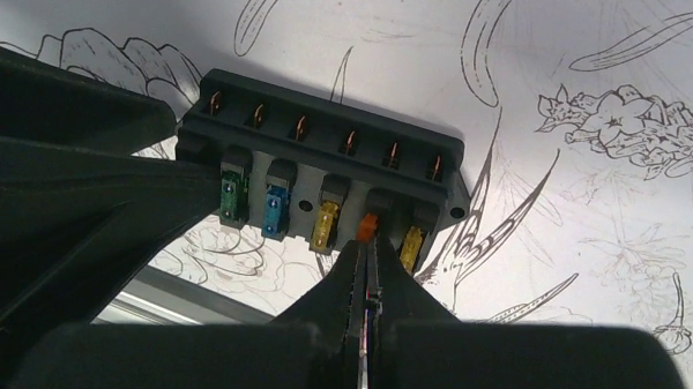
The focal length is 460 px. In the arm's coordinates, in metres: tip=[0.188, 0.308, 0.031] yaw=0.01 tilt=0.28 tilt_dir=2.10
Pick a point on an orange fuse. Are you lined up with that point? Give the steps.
Orange fuse: pixel (370, 224)
Going straight down, the gripper lands at: (372, 182)
Error right in the image ≈ 0.004 m
Error up in the image ≈ 0.010 m (as if seen from straight overhead; perspective puts the point's pixel below the landing spot)
Image right, in the arm's axes = (cos(yaw), sin(yaw)) = (cos(0.01), sin(0.01)) = (1.000, 0.010)
Image up, in the arm's axes = (-sin(yaw), cos(yaw)) = (-0.010, 1.000)
Move = error right × image right + error up × image up = 0.004 × (1.000, 0.010) + 0.010 × (-0.010, 1.000) = (0.004, 0.010) m
Goal = tip + move = (0.188, 0.308) + (0.004, 0.010) = (0.192, 0.318) m
Length of the move = √(0.004² + 0.010²) = 0.011 m
Lined up (within 0.02 m)? 0.011 < 0.02, so yes
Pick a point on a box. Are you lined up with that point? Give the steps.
Box: pixel (330, 149)
Going straight down, the gripper lands at: (372, 182)
Error right in the image ≈ -0.011 m
Error up in the image ≈ 0.026 m
Image right, in the arm's axes = (cos(yaw), sin(yaw)) = (cos(0.01), sin(0.01)) = (1.000, 0.010)
Image up, in the arm's axes = (-sin(yaw), cos(yaw)) = (-0.010, 1.000)
Move = error right × image right + error up × image up = -0.011 × (1.000, 0.010) + 0.026 × (-0.010, 1.000) = (-0.011, 0.026) m
Goal = tip + move = (0.188, 0.308) + (-0.011, 0.026) = (0.177, 0.334) m
Length of the move = √((-0.011)² + 0.026²) = 0.028 m
Lined up (within 0.02 m)? 0.028 ≥ 0.02, so no
